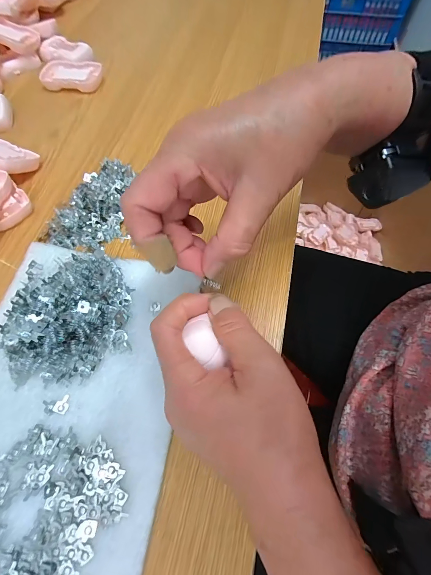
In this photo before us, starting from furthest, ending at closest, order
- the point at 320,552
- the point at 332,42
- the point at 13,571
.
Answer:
1. the point at 332,42
2. the point at 13,571
3. the point at 320,552

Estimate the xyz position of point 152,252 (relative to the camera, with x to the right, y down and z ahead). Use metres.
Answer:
(-0.036, -0.020, 0.171)

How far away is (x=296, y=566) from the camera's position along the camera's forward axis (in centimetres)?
14.0

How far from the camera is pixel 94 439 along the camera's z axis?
231 millimetres

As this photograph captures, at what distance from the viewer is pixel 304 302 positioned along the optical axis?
0.476 meters

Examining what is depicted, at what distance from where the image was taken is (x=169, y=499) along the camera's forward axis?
0.221 metres

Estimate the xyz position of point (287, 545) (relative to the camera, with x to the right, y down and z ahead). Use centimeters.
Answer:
(3.5, 12.6, 14.4)

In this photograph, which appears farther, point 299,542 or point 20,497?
point 20,497

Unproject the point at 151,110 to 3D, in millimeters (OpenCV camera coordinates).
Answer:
(-90, -250, 419)

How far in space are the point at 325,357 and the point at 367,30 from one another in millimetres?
1933

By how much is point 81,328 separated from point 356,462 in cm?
28.8

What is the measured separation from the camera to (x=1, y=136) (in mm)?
411

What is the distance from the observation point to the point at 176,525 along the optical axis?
213 millimetres

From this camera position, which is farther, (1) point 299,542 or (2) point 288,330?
(2) point 288,330

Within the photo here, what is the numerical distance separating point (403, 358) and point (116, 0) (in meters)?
0.918

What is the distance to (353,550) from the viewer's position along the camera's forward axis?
0.139 m

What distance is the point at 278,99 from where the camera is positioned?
15.7 cm

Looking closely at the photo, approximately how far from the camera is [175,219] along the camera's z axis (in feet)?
0.605

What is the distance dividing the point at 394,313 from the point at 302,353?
14.0 centimetres

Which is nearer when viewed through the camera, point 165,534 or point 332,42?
point 165,534

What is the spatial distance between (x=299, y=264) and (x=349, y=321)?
0.118 metres

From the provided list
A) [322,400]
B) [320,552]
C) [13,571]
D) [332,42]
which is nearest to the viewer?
[320,552]

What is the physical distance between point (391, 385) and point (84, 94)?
55.6 centimetres
